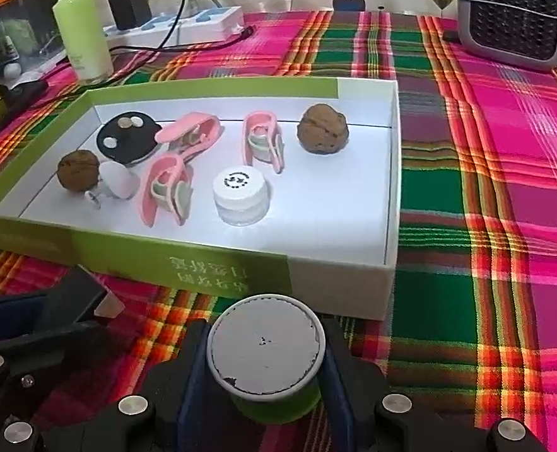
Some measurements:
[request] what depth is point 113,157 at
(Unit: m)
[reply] 0.239 metres.
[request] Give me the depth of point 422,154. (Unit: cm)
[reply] 22.6 centimetres.
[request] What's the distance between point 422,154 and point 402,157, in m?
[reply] 0.013 metres.
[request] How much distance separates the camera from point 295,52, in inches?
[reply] 14.4 inches.
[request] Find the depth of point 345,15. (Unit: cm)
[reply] 45.5 centimetres.
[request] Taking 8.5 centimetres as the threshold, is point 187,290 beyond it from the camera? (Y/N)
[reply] Y.
